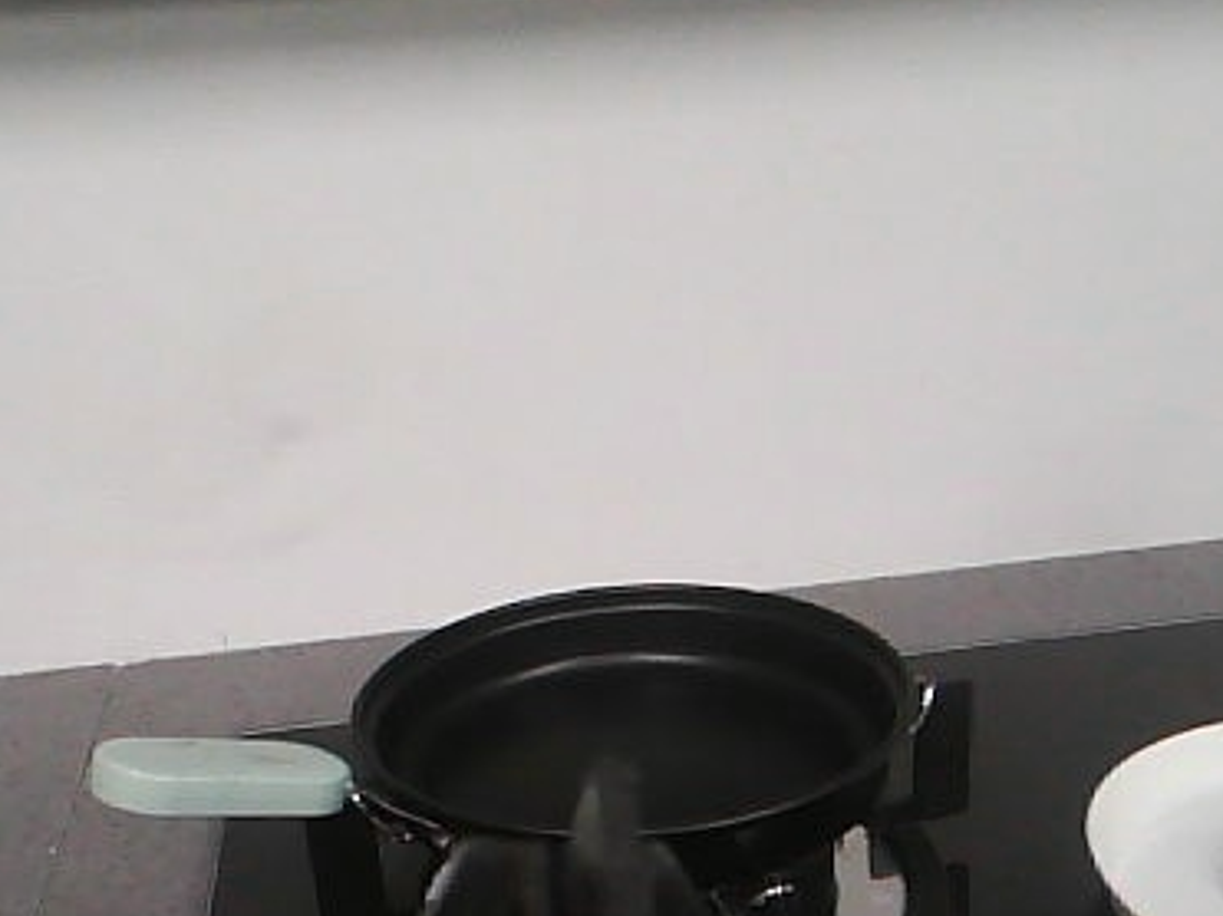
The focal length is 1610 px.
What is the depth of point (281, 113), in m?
0.674
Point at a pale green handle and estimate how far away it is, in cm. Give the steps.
Pixel: (140, 775)
Opposite edges: (90, 777), (351, 777)
Size in pixels = 351 - 90 = 261 px
Actual size ≈ 6.3 cm
Depth = focal length * actual size / size in pixels = 1610 * 6.3 / 261 = 38.9 cm
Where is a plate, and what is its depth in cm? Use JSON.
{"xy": [1194, 818], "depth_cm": 54.1}
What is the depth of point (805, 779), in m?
0.488
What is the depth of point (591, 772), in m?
0.504
